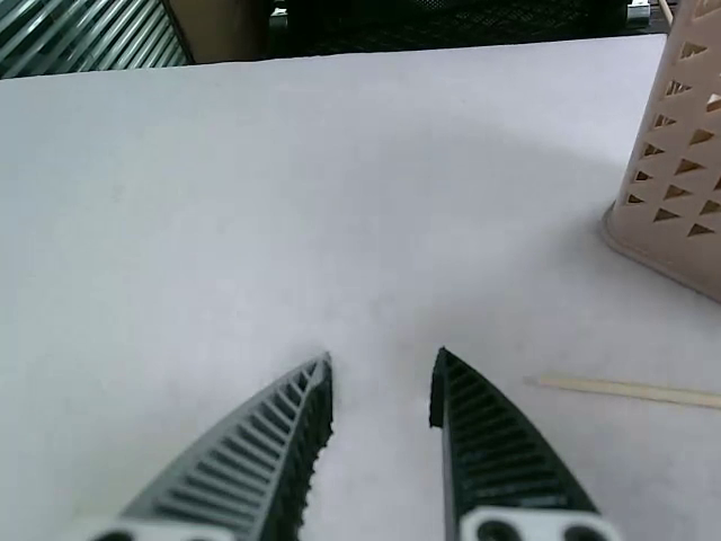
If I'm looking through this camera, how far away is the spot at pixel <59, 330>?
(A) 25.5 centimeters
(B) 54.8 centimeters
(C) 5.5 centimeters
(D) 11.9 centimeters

A

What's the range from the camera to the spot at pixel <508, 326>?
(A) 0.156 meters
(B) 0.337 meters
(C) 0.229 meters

C

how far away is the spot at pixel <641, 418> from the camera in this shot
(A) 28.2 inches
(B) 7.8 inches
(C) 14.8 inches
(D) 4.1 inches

B

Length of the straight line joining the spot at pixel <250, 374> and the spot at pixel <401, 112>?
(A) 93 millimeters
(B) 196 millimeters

B

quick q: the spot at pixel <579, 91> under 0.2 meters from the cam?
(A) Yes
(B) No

B

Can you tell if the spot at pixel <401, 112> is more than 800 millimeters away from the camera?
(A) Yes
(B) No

B

